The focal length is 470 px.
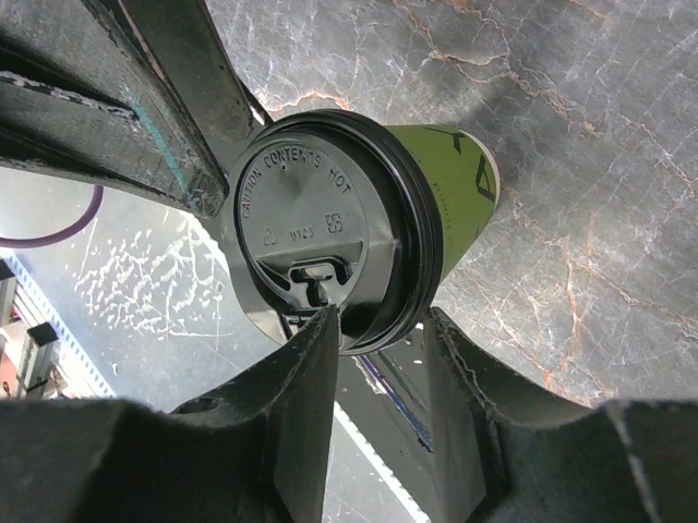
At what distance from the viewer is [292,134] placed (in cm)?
15.4

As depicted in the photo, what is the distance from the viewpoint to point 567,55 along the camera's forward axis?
0.664 feet

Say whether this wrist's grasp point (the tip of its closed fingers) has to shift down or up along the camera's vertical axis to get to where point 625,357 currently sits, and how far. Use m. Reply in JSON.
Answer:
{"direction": "down", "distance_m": 0.033}

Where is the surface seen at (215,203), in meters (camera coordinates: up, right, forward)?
(0.018, -0.041, 0.151)

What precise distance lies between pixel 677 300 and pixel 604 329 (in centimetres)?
3.7

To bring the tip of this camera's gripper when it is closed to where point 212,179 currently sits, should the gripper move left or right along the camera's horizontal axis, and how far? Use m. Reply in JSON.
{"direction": "left", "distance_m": 0.051}

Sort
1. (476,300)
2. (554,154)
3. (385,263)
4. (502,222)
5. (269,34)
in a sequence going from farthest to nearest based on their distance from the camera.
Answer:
(269,34), (476,300), (502,222), (554,154), (385,263)

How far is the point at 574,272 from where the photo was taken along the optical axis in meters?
0.233

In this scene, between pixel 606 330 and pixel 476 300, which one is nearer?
pixel 606 330

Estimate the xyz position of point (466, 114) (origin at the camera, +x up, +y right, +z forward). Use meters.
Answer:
(0.076, 0.061, 0.239)

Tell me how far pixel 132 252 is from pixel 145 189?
1.181 ft

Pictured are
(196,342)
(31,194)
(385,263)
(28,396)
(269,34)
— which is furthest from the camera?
(28,396)

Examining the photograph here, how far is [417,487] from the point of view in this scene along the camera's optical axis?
35.2 centimetres

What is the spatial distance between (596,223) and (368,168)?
0.451 feet

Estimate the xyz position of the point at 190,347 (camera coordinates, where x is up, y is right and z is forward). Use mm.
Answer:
(-83, -153, 470)

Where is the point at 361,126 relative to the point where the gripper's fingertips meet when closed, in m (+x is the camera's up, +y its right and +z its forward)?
(0.060, -0.006, 0.000)

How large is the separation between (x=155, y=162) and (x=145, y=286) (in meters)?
0.373

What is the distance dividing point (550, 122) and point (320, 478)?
0.188 meters

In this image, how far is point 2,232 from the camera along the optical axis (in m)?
0.646

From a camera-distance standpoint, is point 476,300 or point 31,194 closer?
point 476,300

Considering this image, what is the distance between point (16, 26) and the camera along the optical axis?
0.113 metres

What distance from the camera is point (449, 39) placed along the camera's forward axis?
23.1cm

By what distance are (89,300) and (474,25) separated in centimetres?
51.9

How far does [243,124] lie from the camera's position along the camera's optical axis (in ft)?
0.606

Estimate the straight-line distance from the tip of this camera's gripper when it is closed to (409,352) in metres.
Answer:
0.174

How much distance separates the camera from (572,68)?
20.3 cm

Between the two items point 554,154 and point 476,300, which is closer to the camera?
point 554,154
